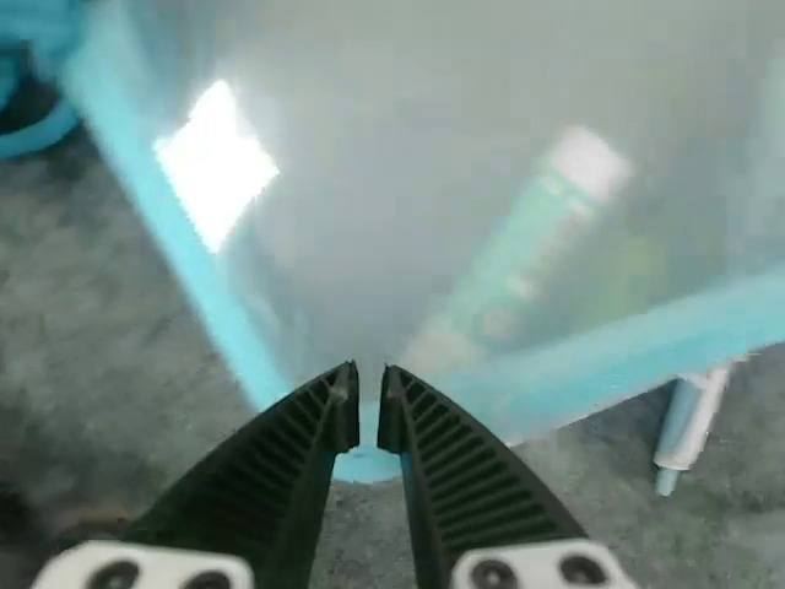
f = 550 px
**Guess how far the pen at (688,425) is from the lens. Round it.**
18 cm

